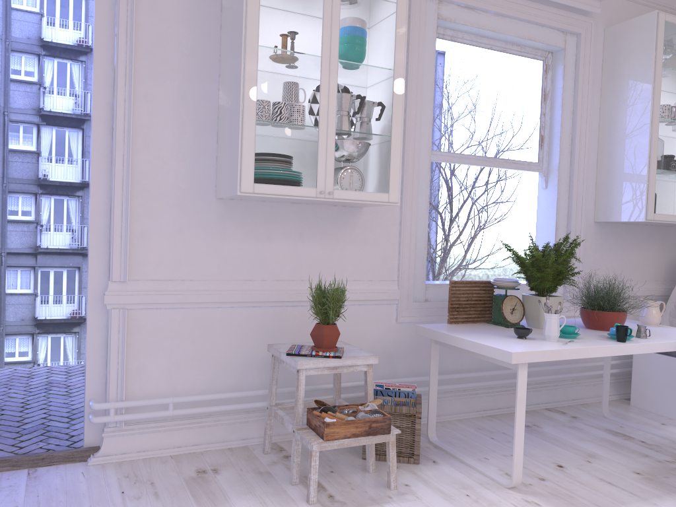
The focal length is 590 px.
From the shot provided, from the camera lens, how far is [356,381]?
3.28 metres

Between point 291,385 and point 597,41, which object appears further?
point 597,41

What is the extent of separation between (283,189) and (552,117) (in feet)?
7.40

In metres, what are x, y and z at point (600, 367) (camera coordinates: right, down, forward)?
(1.85, 0.80, 4.12)

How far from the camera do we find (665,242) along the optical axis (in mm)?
4350

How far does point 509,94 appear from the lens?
384 centimetres

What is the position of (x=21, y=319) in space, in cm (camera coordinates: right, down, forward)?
(-298, 62, 551)

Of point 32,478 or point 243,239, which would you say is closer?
point 32,478

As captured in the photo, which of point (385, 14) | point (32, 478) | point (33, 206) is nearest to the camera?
point (32, 478)

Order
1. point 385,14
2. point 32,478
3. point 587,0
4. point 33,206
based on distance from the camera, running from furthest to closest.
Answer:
1. point 33,206
2. point 587,0
3. point 385,14
4. point 32,478

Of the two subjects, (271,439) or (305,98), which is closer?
(305,98)

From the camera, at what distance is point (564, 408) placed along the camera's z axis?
12.5 feet

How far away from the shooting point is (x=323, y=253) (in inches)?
124

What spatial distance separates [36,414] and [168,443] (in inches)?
39.6

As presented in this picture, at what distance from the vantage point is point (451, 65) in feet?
11.9

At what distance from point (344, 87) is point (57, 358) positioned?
4.40 metres

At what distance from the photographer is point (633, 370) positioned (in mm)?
3948

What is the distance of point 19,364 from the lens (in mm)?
5521

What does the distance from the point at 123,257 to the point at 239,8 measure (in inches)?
48.6

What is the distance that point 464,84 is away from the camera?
12.1ft

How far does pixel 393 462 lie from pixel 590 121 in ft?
8.91

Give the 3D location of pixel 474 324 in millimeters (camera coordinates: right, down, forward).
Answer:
(742, 386, 3185)

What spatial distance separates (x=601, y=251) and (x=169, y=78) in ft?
9.99
